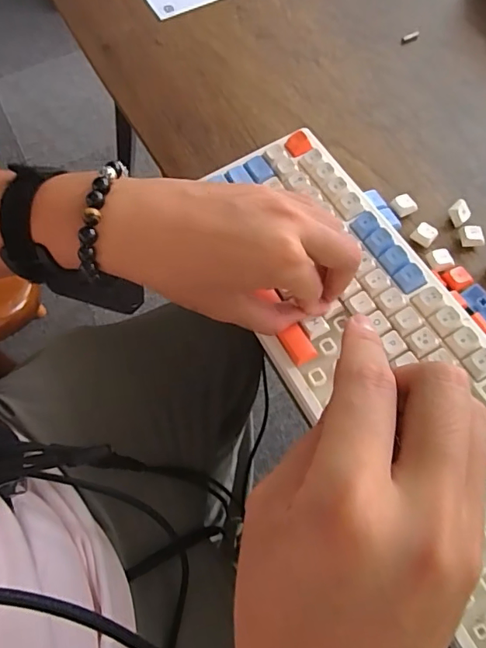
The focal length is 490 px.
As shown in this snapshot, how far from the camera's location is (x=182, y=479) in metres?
0.513

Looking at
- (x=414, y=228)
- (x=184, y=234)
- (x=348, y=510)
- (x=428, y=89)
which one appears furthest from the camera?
(x=428, y=89)

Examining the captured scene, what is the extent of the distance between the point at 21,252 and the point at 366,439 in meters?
0.231

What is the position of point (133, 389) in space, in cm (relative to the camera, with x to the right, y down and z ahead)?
(-12.5, 7.7, 55.9)

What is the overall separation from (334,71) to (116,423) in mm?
448

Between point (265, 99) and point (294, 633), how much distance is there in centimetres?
49.3

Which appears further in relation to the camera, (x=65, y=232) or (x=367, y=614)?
(x=65, y=232)

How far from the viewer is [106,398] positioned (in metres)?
0.543

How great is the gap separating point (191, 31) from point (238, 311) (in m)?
0.436

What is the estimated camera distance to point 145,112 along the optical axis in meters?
0.525

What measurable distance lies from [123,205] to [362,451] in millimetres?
195

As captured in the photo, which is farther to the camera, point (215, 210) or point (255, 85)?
point (255, 85)

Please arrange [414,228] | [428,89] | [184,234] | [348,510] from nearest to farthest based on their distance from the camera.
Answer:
[348,510] → [184,234] → [414,228] → [428,89]

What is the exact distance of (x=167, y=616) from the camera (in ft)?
1.493

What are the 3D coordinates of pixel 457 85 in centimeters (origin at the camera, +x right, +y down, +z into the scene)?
(22.4, -24.8, 51.4)

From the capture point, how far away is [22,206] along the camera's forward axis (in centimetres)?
28.4

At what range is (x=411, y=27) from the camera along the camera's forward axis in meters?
0.558

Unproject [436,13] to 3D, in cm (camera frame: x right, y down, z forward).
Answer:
(22.2, -35.5, 56.7)

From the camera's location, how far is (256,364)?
628 mm

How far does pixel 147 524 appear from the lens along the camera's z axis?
45.6 centimetres

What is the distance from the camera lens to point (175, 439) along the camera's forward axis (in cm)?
54.2

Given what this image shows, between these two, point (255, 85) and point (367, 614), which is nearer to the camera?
point (367, 614)
